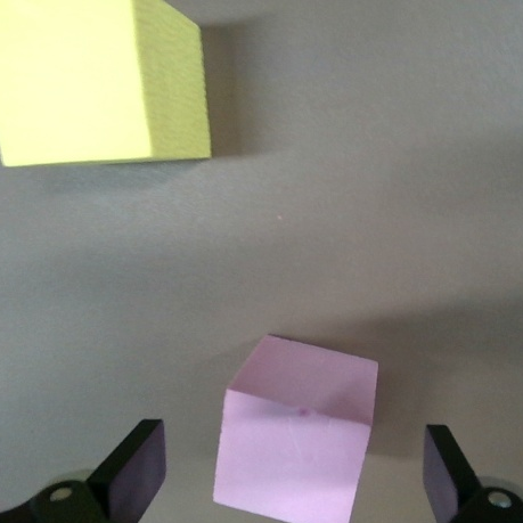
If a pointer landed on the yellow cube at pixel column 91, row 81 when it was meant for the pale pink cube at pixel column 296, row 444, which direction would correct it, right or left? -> right
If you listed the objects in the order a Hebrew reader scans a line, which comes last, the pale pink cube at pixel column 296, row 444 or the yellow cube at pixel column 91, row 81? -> the yellow cube
